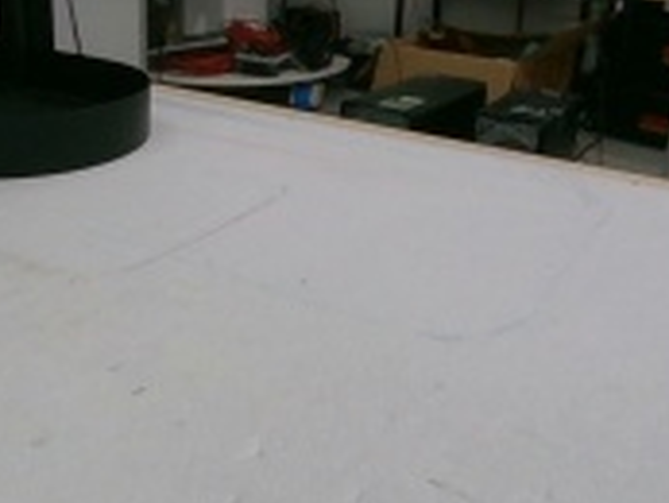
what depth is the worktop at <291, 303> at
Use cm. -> 29.0 centimetres
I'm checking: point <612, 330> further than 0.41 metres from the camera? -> no
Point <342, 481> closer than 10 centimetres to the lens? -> no
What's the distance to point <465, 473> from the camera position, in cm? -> 21.5 centimetres
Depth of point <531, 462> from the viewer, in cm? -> 22.1 centimetres
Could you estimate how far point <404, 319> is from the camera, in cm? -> 28.5 centimetres
